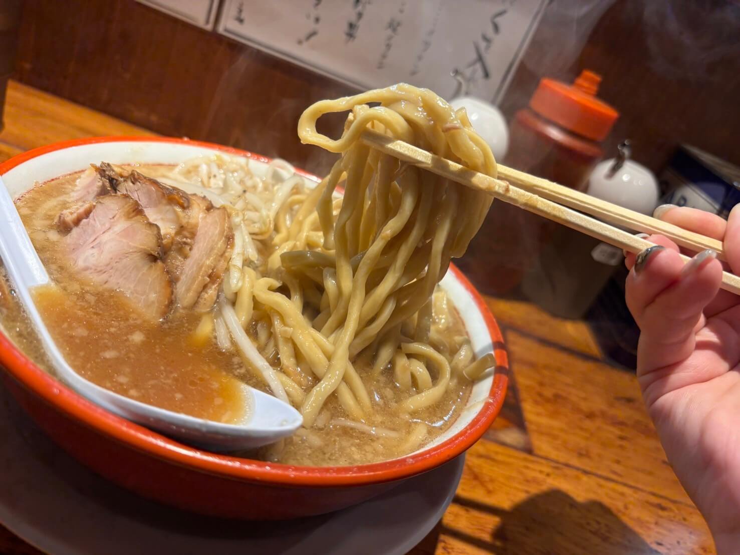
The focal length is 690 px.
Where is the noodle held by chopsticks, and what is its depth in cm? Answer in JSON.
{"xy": [353, 262], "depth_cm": 30.5}
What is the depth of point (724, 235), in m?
0.306
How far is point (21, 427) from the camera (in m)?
0.247
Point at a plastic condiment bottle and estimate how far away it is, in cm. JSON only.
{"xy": [547, 157], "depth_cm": 46.6}
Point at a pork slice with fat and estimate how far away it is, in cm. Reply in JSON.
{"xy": [121, 254], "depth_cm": 27.8}
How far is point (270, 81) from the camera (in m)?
0.506
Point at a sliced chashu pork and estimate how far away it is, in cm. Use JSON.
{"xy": [183, 235], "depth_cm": 30.1}
